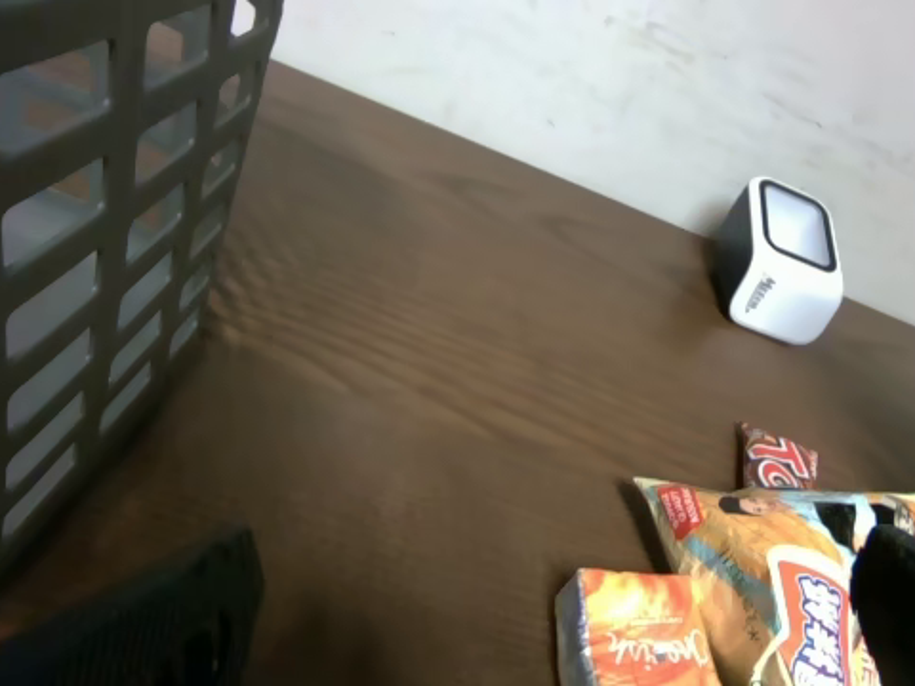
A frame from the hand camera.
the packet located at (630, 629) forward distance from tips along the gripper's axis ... 3.3 in
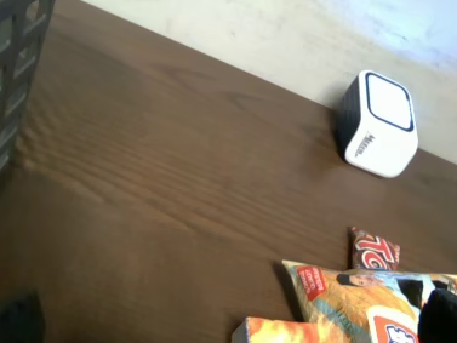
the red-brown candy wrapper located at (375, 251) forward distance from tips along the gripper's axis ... 9.1 in
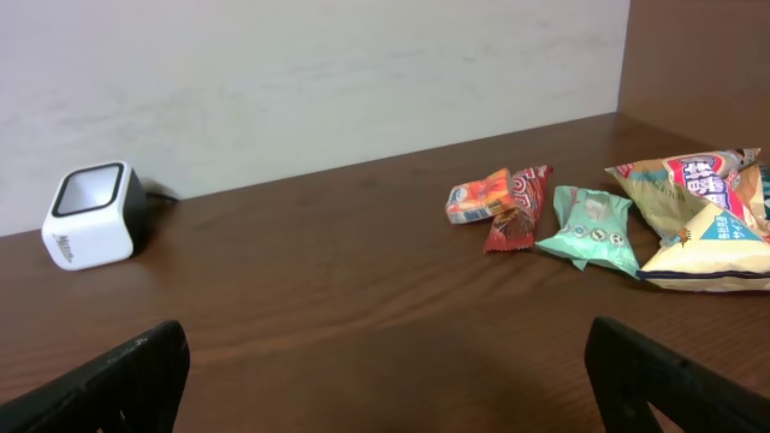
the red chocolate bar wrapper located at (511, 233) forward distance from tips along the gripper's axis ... 10.9 in
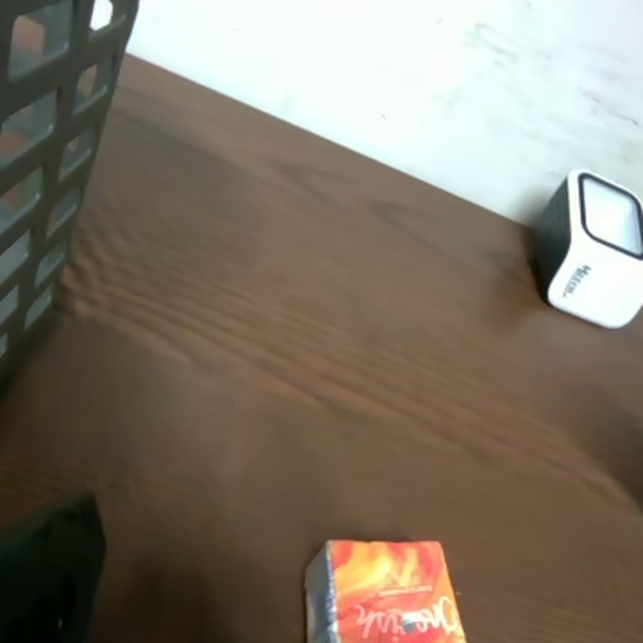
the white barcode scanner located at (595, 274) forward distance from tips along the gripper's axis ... 14.8 in
